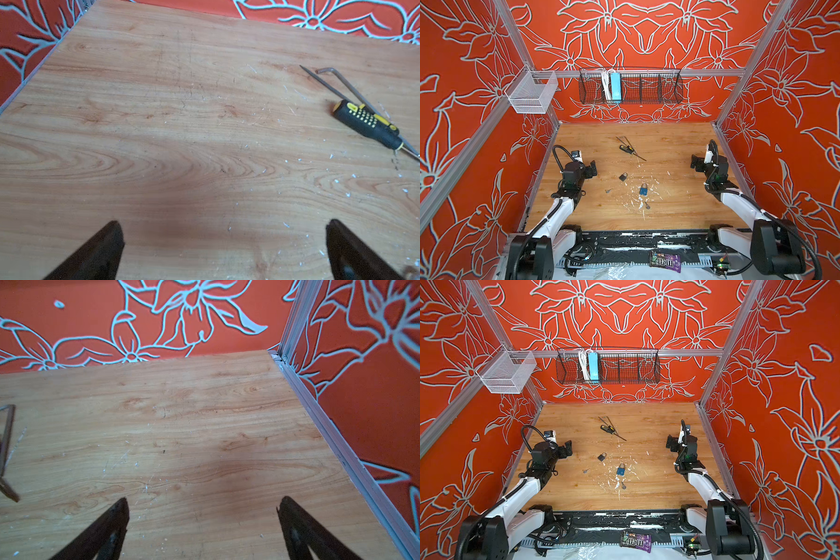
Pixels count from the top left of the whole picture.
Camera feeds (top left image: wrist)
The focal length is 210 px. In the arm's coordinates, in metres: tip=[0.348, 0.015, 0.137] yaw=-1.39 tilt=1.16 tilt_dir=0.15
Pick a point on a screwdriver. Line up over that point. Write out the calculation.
Screwdriver: pixel (368, 124)
Where the gripper would land: (209, 265)
Offset right in the image ≈ 0.212 m
Offset up in the image ≈ 0.149 m
Image right, in the arm's axes = (cos(yaw), sin(yaw)) = (cos(-1.39), sin(-1.39)) = (0.180, -0.984)
Image up, in the arm's axes = (-sin(yaw), cos(yaw)) = (0.984, 0.180)
Move = offset right × image right + offset up × image up = 0.212 × (0.180, -0.984) + 0.149 × (0.984, 0.180) = (0.185, -0.182) m
New position = tip + move = (0.348, 0.015) + (0.185, -0.182) = (0.533, -0.167) m
Distance to move = √(0.185² + (-0.182)²) = 0.260 m
Lined up before the move (within 0.02 m)? 0.260 ≥ 0.02, so no
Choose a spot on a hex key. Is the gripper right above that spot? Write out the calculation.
Hex key: pixel (349, 86)
Where the gripper would land: (209, 265)
Offset right in the image ≈ 0.233 m
Offset up in the image ≈ 0.240 m
Image right, in the arm's axes = (cos(yaw), sin(yaw)) = (cos(-1.39), sin(-1.39)) = (0.180, -0.984)
Image up, in the arm's axes = (-sin(yaw), cos(yaw)) = (0.984, 0.180)
Move = offset right × image right + offset up × image up = 0.233 × (0.180, -0.984) + 0.240 × (0.984, 0.180) = (0.278, -0.186) m
New position = tip + move = (0.348, 0.015) + (0.278, -0.186) = (0.626, -0.171) m
Distance to move = √(0.278² + (-0.186)²) = 0.334 m
Lined up (within 0.02 m)? 0.334 ≥ 0.02, so no
